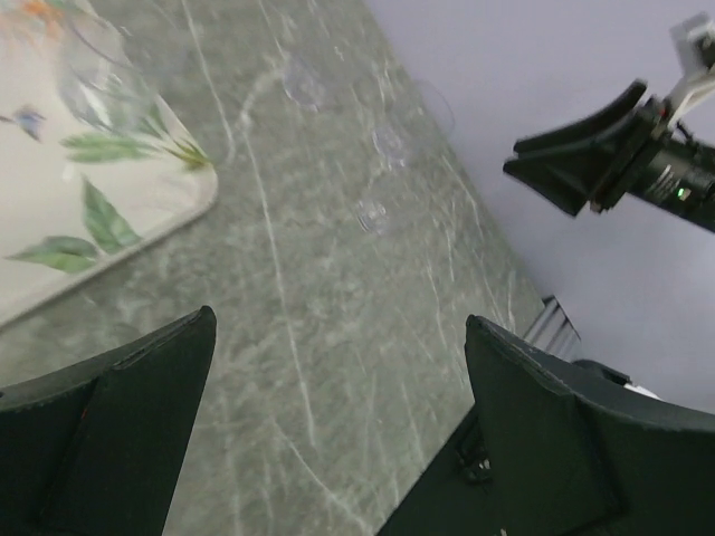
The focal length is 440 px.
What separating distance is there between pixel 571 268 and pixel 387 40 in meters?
0.495

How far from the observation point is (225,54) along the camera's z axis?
0.503 metres

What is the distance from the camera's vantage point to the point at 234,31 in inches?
20.69

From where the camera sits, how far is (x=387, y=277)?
0.533 m

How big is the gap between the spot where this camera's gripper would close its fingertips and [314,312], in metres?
0.306

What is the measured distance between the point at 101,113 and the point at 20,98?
0.056 metres

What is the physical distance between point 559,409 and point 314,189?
0.458 m

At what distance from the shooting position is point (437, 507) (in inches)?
17.93

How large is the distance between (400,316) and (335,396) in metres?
0.138

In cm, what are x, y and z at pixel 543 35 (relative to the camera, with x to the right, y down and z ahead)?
(26.8, -33.7, 61.9)

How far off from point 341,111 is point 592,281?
1.608 feet

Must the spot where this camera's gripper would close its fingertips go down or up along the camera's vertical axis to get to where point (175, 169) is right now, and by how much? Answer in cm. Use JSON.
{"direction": "up", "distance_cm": 11.3}

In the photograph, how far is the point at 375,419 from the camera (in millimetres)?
451

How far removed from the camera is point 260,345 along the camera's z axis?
403 millimetres

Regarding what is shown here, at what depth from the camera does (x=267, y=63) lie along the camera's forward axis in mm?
541

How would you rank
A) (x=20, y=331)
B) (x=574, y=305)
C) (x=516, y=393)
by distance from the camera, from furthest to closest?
1. (x=574, y=305)
2. (x=20, y=331)
3. (x=516, y=393)

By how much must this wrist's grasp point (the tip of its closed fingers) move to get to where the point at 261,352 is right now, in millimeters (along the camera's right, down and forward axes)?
(-80, 57, 252)

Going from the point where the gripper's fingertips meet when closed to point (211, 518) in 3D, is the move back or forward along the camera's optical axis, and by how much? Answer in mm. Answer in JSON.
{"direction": "forward", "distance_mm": 179}

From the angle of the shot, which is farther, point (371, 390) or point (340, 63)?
point (340, 63)

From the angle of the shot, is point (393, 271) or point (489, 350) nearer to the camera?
point (489, 350)

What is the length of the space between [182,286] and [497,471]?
0.326 meters

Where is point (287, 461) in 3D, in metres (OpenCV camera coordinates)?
(-0.059, 0.166, 0.379)

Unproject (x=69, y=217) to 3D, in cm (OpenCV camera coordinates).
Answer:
(-22.2, -4.2, 33.6)

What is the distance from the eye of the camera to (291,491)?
0.372 meters

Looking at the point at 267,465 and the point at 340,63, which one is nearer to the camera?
the point at 267,465

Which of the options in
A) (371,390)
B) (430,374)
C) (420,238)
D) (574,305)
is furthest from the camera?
(574,305)

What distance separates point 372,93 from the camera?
65.5 centimetres
